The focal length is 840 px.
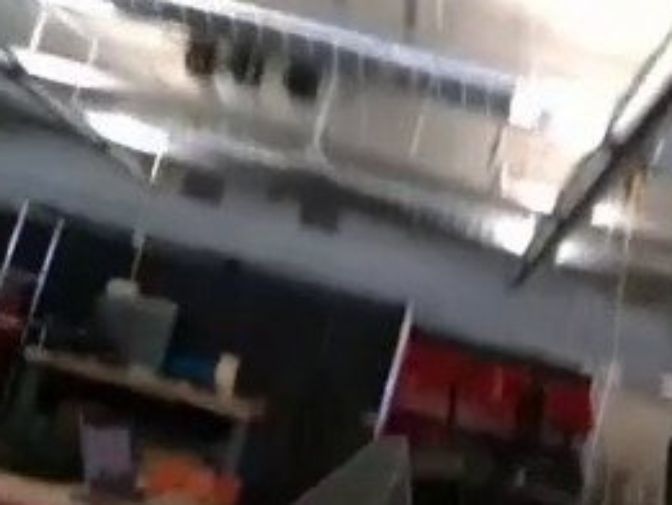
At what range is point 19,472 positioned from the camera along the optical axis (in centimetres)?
218.8

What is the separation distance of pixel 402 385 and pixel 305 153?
1.653 meters

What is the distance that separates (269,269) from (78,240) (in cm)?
110.8

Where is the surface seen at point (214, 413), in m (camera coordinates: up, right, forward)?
(-0.900, -0.659, 4.724)

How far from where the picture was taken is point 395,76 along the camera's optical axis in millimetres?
4343

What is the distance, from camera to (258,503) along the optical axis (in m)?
1.995

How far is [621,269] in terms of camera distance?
17.856ft

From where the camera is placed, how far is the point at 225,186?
5.410 m

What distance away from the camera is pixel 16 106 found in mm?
5558

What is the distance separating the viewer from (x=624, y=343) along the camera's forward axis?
5253mm

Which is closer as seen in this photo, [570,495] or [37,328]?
[570,495]

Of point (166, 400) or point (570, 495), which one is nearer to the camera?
point (570, 495)

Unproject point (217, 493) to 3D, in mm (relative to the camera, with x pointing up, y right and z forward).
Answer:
(-709, -343, 2471)

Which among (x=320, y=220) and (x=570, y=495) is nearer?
(x=570, y=495)

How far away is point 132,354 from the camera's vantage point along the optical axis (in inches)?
192.13

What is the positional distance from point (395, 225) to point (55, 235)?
2009 millimetres

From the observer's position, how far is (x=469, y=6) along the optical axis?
3848mm

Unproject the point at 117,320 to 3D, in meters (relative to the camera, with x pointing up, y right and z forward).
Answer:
(-0.399, -1.215, 4.944)

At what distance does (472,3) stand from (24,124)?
3.048m

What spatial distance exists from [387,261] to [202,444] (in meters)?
1.572

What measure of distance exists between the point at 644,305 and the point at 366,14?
267.5 centimetres
